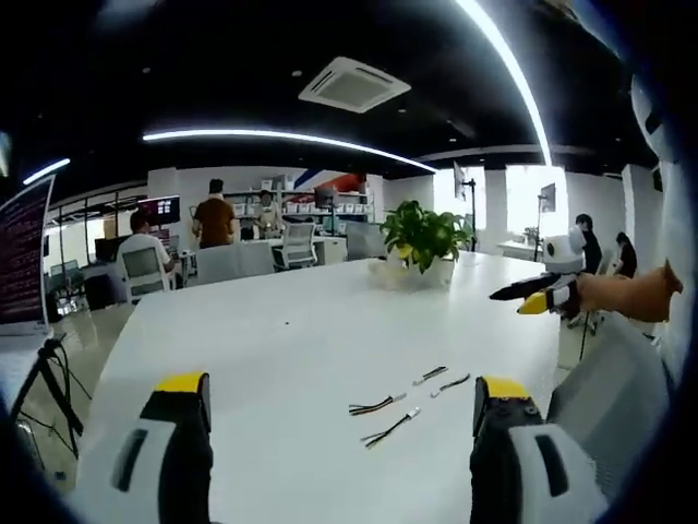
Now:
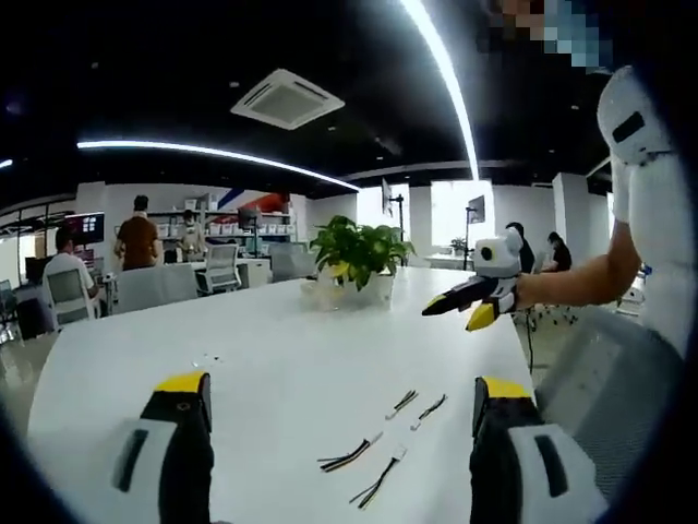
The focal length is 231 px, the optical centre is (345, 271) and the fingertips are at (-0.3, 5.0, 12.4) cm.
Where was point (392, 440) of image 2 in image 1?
[411, 401]
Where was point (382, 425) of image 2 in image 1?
[408, 388]
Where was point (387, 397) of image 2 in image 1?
[419, 367]
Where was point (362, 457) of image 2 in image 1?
[383, 409]
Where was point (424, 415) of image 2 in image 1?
[446, 387]
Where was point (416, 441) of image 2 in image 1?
[432, 406]
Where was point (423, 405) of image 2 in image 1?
[448, 379]
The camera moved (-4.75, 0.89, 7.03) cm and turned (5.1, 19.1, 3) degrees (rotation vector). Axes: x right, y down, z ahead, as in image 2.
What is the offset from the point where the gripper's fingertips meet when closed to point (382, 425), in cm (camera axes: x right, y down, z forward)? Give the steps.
Same point in image 1: (408, 388)
Lens distortion: too large to triangulate
Depth by eye ≈ 25.6 cm
Right of the camera ≈ 4.9 cm
Down from the camera ≈ 20.5 cm
Offset = (right, down, depth) - fingertips = (4.9, 20.5, 25.6) - (-0.3, 5.0, 12.4) = (5.2, 15.5, 13.2) cm
Would the fingertips close on that exact spot? no
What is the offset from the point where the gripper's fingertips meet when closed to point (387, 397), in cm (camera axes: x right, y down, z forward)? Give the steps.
Same point in image 1: (419, 367)
Lens distortion: too large to triangulate
Depth by eye ≈ 31.8 cm
Right of the camera ≈ 6.5 cm
Down from the camera ≈ 19.7 cm
Offset = (right, down, depth) - fingertips = (6.5, 19.7, 31.8) - (-0.3, 5.0, 12.4) = (6.8, 14.7, 19.4) cm
Would the fingertips close on that exact spot? no
